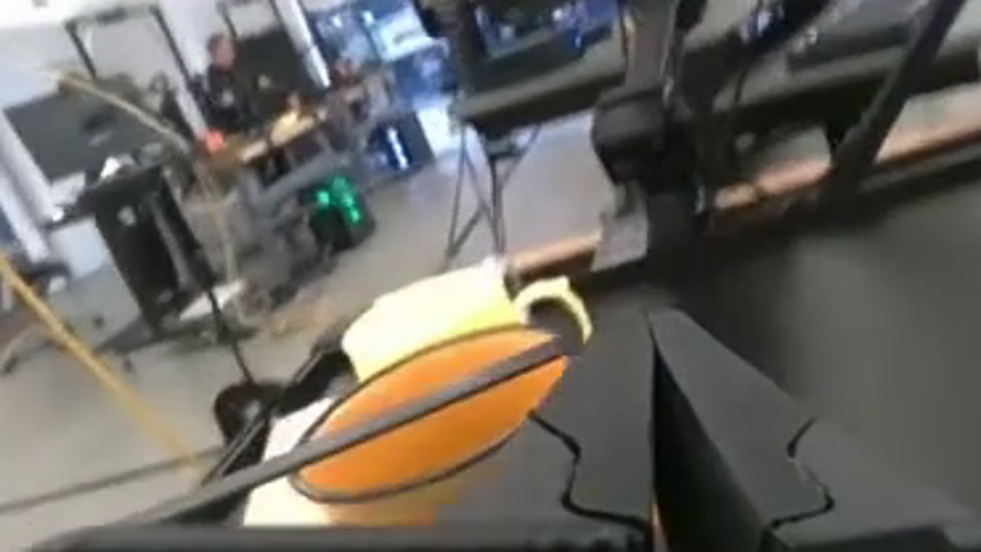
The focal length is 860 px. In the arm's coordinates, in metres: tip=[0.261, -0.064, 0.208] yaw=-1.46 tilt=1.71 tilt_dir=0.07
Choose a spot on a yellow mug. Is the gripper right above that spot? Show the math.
Yellow mug: pixel (452, 303)
Where the gripper would land: below the image
Offset right in the image ≈ -0.099 m
Offset up in the image ≈ 0.315 m
Image right, in the arm's axes = (cos(yaw), sin(yaw)) = (cos(-1.46), sin(-1.46)) = (0.111, -0.994)
Image up, in the arm's axes = (-sin(yaw), cos(yaw)) = (0.994, 0.111)
Move = offset right × image right + offset up × image up = -0.099 × (0.111, -0.994) + 0.315 × (0.994, 0.111) = (0.302, 0.133) m
Target = tip + move = (0.261, -0.064) + (0.302, 0.133) = (0.563, 0.069) m
Length of the move = √(0.302² + 0.133²) = 0.330 m
Lined up (within 0.02 m)? 0.330 ≥ 0.02, so no
